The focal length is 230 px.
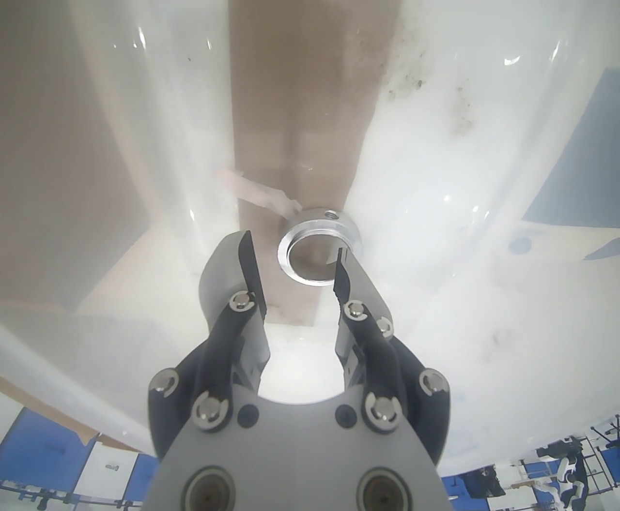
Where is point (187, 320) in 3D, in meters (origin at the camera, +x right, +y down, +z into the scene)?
(-0.104, 0.059, 0.211)

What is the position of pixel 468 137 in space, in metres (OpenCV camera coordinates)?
(0.078, -0.054, 0.103)

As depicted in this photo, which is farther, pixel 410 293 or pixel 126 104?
pixel 410 293

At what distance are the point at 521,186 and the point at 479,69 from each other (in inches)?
2.54

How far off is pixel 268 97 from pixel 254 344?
10.3 cm

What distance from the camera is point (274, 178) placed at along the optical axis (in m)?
0.122

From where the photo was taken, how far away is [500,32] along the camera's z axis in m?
0.077

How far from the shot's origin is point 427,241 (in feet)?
0.462

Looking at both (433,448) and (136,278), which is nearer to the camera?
(433,448)

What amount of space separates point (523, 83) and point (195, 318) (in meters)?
0.259

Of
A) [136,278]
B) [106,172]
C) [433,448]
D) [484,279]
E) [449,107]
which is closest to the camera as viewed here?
[433,448]

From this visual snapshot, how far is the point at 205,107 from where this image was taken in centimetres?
10.3

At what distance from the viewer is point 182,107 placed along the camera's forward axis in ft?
0.339

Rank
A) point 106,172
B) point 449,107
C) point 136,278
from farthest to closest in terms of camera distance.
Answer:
point 136,278
point 106,172
point 449,107

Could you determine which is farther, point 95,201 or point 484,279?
point 484,279

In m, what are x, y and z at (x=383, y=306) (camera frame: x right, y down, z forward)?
(0.035, 0.021, 0.096)

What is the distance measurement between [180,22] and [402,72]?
0.090 m

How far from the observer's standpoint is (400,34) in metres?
0.082

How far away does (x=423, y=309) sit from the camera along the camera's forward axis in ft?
0.591

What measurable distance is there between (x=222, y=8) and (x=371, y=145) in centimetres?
8.0

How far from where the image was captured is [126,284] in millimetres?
183

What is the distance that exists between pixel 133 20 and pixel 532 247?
236 millimetres

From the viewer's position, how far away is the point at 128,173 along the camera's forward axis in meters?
0.124
